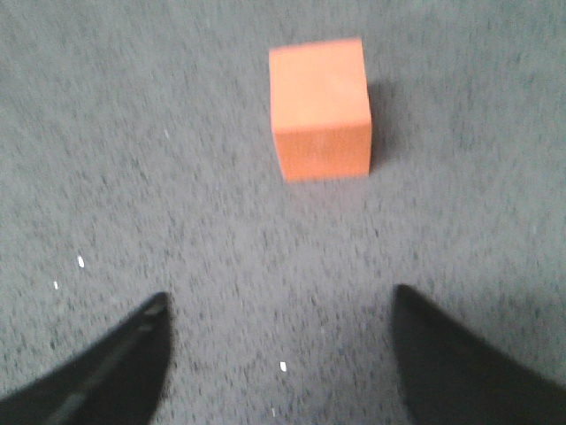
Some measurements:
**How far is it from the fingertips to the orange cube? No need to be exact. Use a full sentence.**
Distance from the claw tips to the orange cube is estimated at 0.16 m.

